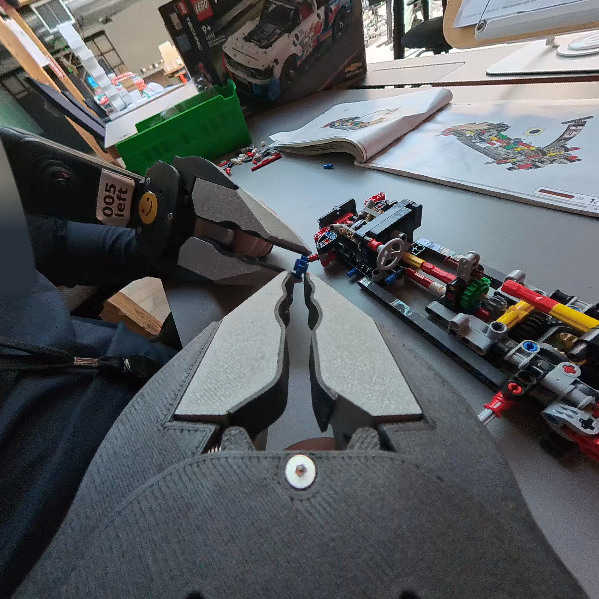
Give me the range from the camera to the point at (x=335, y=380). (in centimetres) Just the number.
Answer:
7.3
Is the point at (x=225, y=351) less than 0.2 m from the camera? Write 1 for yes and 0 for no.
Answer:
1
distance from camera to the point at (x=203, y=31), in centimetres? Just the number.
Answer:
59.7
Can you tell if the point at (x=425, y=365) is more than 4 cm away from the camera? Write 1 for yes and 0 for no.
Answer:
1
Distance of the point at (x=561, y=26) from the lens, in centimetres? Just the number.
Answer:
26.3
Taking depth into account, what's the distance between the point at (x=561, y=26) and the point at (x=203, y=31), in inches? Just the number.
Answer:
27.5
